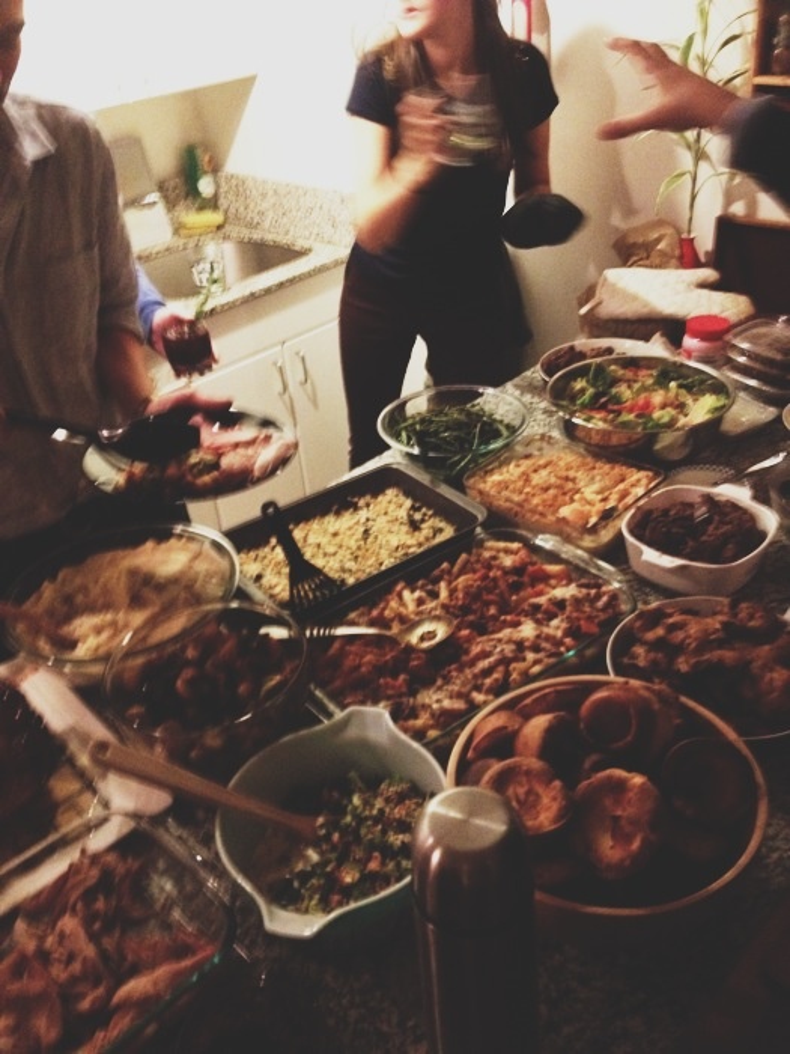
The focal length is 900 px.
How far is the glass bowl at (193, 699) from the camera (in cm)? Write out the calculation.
Edges: (103, 685), (305, 685)
Physical size ≈ 23.8 cm
Apparent size = 305 - 103 = 202 px
Depth = focal length * physical size / apparent size = 900 * 23.8 / 202 = 106.0 cm
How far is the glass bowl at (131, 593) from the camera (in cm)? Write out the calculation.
Edges: (17, 652), (212, 529)
Physical size ≈ 33.3 cm
Apparent size = sqrt((212 - 17)^2 + (652 - 529)^2) = 231 px
Depth = focal length * physical size / apparent size = 900 * 33.3 / 231 = 129.7 cm
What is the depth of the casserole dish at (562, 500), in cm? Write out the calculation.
Edges: (465, 476), (620, 531)
Physical size ≈ 28.7 cm
Apparent size = sqrt((620 - 465)^2 + (531 - 476)^2) = 164 px
Depth = focal length * physical size / apparent size = 900 * 28.7 / 164 = 157.5 cm
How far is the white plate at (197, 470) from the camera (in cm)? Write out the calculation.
Edges: (93, 485), (296, 436)
Physical size ≈ 33.1 cm
Apparent size = sqrt((296 - 93)^2 + (485 - 436)^2) = 209 px
Depth = focal length * physical size / apparent size = 900 * 33.1 / 209 = 142.5 cm
